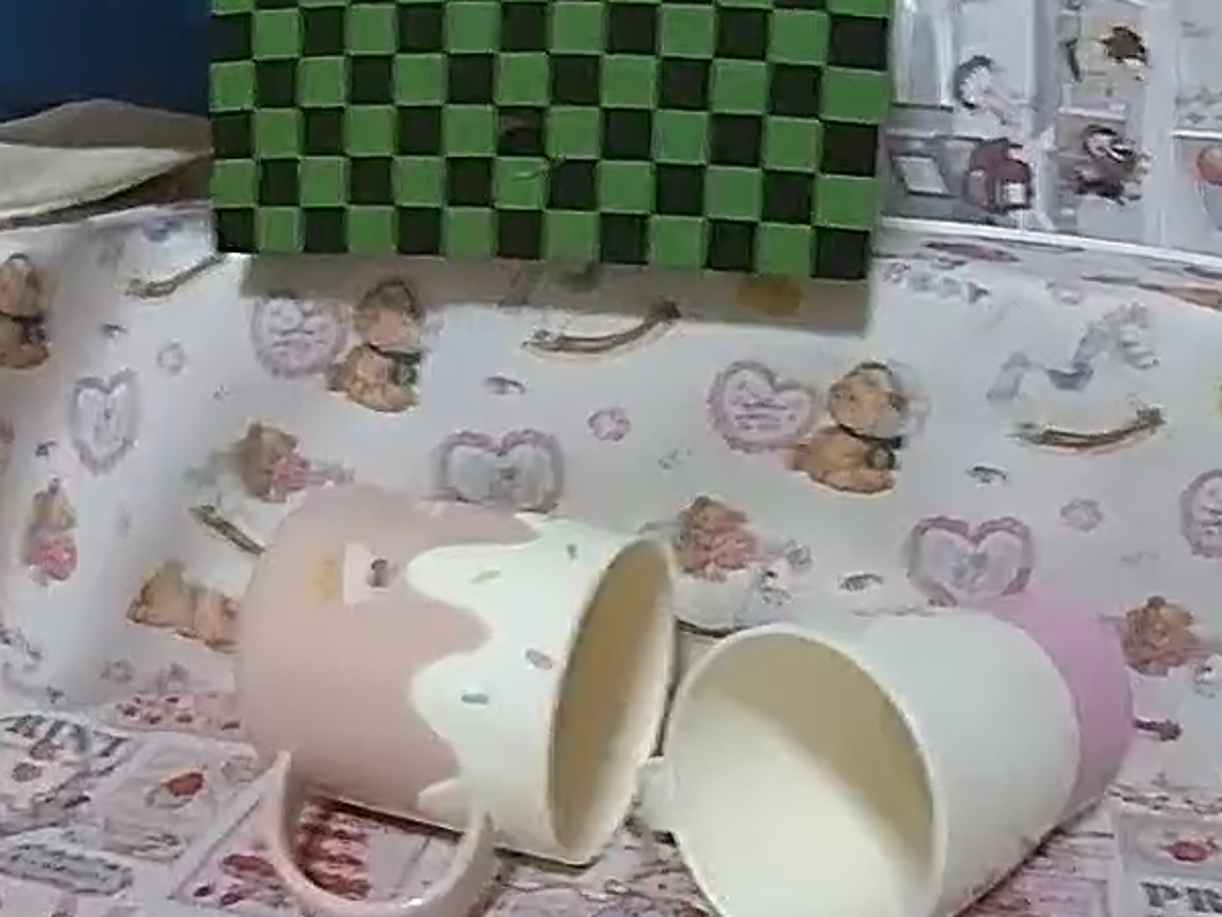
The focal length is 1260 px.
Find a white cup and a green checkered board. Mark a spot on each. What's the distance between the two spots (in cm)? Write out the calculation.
White cup: at (858, 779), depth ~ 30.1 cm
Green checkered board: at (577, 70), depth ~ 27.9 cm
Difference in the image plane ~ 18.3 cm
Depth difference = 30.1 - 27.9 = 2.2 cm
Straight-line distance = sqrt(difference in the image plane**2 + depth difference**2) = sqrt(18.3**2 + 2.2**2) = 18.4 cm
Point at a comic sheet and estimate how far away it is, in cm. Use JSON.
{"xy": [1141, 51], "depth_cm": 38.2}
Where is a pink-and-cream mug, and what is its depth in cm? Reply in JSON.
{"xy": [451, 669], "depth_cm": 27.3}
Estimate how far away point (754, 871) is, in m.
0.298
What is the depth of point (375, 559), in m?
0.287
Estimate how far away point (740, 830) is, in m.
0.301
